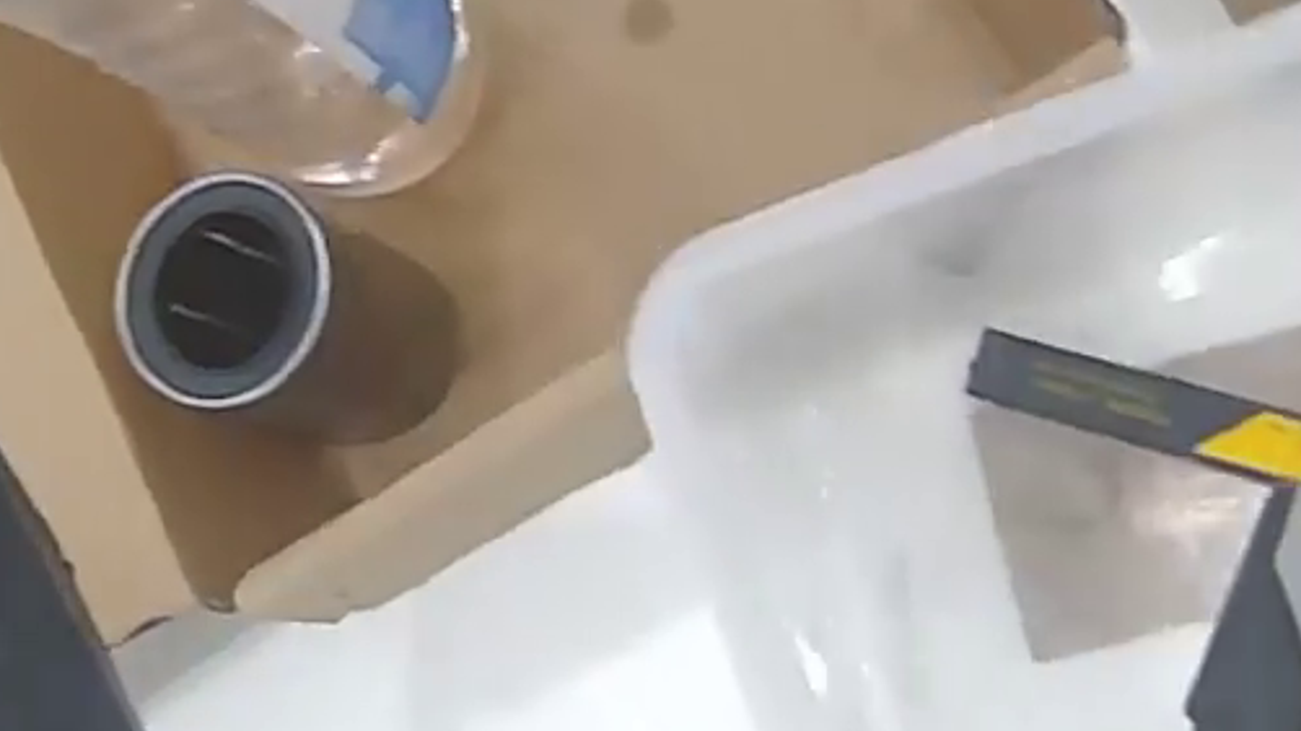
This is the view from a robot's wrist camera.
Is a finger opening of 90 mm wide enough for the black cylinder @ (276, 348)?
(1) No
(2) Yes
2
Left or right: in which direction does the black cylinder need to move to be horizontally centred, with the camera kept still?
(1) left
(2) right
2
